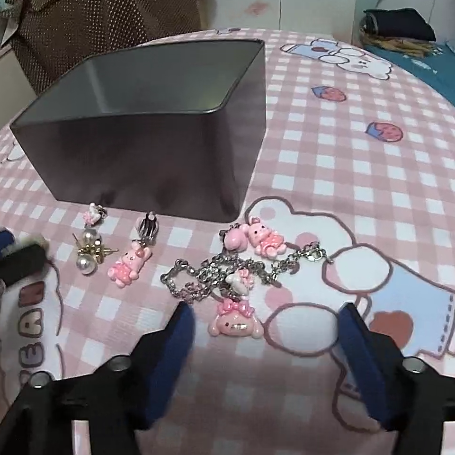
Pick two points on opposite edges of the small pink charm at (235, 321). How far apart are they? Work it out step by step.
Physical size: about 1.5 cm
Edge pixels: (235, 336), (237, 302)
Apparent size = sqrt((237 - 235)^2 + (336 - 302)^2) = 34 px
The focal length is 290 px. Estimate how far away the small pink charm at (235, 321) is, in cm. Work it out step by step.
Distance = focal length * physical size / apparent size = 290 * 1.5 / 34 = 12.8 cm
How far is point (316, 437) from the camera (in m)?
0.10
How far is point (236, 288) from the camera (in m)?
0.13
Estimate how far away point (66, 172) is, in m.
0.14
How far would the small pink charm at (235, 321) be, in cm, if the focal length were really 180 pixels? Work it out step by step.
Distance = focal length * physical size / apparent size = 180 * 1.5 / 34 = 7.9 cm
